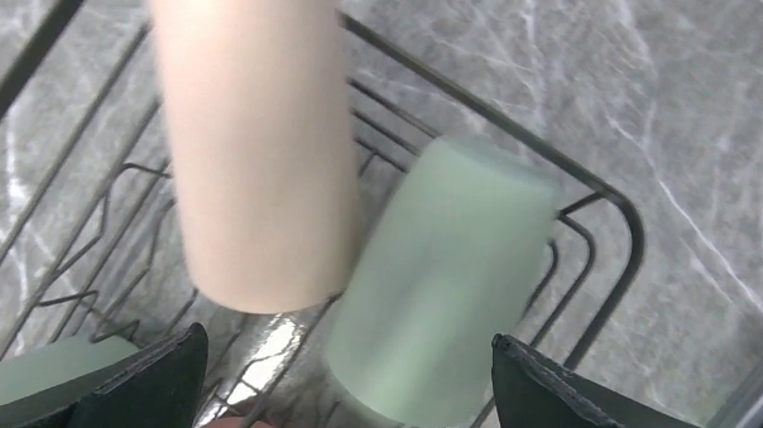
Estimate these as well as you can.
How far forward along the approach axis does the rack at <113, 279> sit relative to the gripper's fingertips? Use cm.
12.1 cm.

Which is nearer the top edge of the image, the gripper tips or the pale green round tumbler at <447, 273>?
The pale green round tumbler at <447, 273> is closer to the top edge than the gripper tips.

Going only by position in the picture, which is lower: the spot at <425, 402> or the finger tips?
In the picture, the spot at <425, 402> appears lower than the finger tips.

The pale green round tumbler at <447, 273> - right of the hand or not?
yes

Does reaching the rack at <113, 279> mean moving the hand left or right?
Easy: left.

